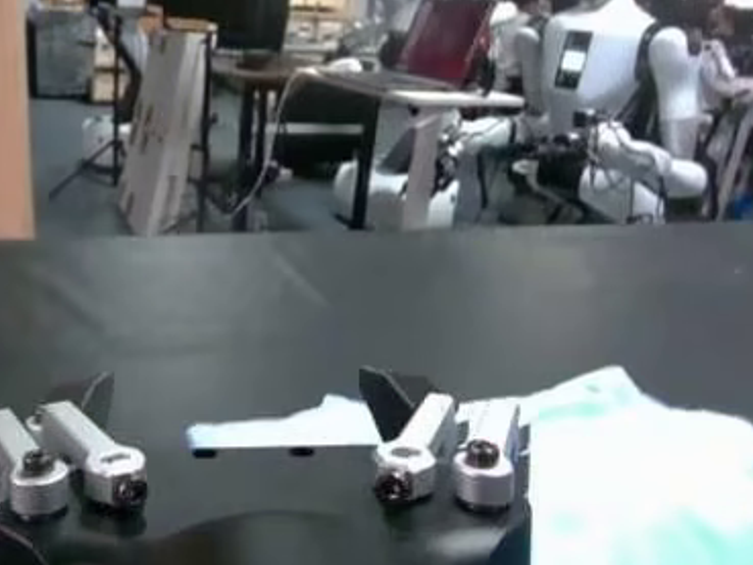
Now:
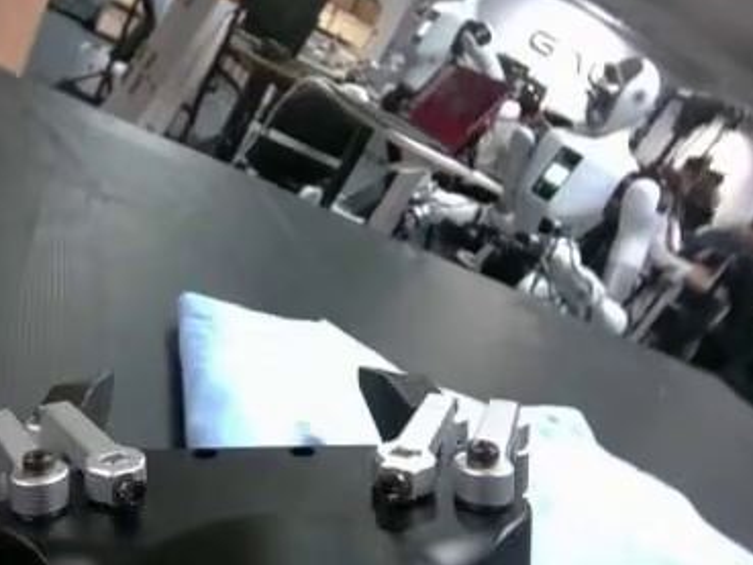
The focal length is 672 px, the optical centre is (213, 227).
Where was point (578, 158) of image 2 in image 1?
[588, 36]
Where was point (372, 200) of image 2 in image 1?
[406, 155]
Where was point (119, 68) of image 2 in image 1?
[125, 131]
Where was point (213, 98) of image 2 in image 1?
[218, 123]
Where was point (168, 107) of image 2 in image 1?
[180, 152]
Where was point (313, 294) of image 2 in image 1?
[337, 344]
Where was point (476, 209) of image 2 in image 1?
[509, 124]
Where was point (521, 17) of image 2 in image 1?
out of view
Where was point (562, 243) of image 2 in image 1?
[603, 129]
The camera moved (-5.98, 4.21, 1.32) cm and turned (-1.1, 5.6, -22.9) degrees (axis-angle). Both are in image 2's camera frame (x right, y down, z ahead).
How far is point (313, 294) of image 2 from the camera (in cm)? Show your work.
Match in image 1: (337, 344)
Lens distortion: small
With the camera's turn undone = (337, 344) rotated by (1.1, -5.6, 22.9) degrees = (220, 356)
Disparity in x = 220 − 313 = -93 px
Pixels from centre = 220 − 213 = 7 px
Depth = (focal length × move right − pixels from centre × move ahead) ÷ disparity = (672 × (-5.98) − 7 × 1.32) ÷ (-93) = (-4018.56 − 9.24) ÷ (-93) = -4027.8 ÷ (-93) = 43.3 cm
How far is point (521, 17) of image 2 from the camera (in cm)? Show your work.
Match in image 1: out of view, so can't triangulate
Estimated depth ≈ 637.9 cm
